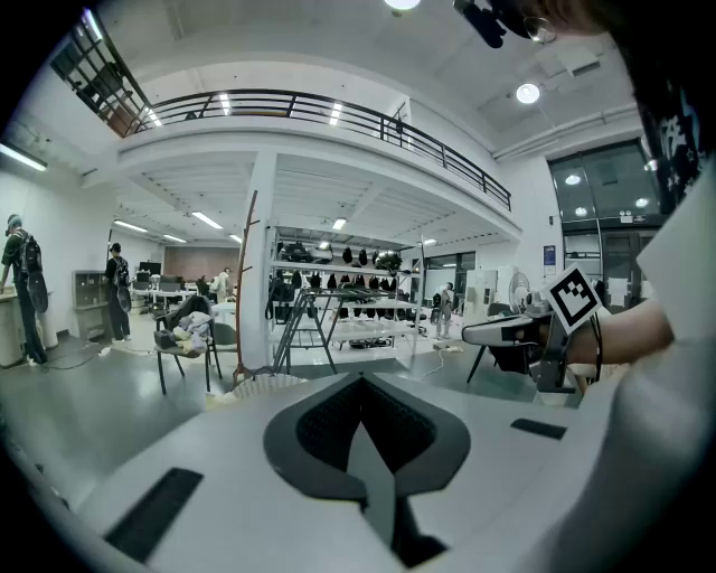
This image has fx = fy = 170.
The distance from the camera to pixel column 333, row 132 is 161 cm.
Of the pair pixel column 335, row 242 and pixel column 392, row 304, the one farther out is pixel column 335, row 242.
Measured from the camera, pixel column 443, row 180 is 230 cm away.
Of pixel column 430, row 152 and pixel column 502, row 223, the one farther from the camera is pixel column 502, row 223.
Relative to the camera, pixel column 422, row 176 sits at a depth of 216 cm.
The direct distance between pixel column 392, row 304 and pixel column 335, row 242 works out to 125 cm.
